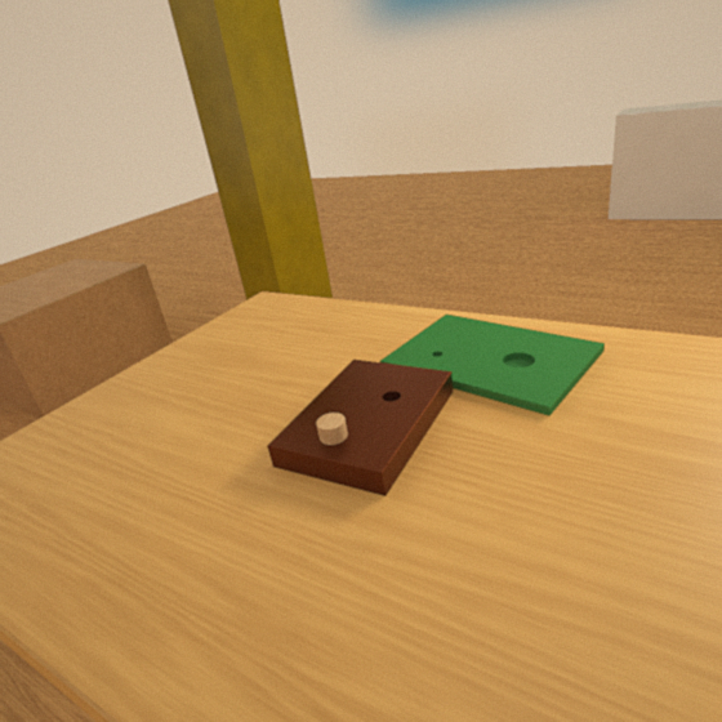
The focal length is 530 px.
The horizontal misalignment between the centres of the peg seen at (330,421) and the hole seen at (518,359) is 20.8 cm.
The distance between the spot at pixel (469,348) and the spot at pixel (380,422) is 16.6 cm.
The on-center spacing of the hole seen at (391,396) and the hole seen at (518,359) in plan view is 14.1 cm.
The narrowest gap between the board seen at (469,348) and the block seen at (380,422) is 0.5 cm.
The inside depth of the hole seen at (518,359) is 0.8 cm.
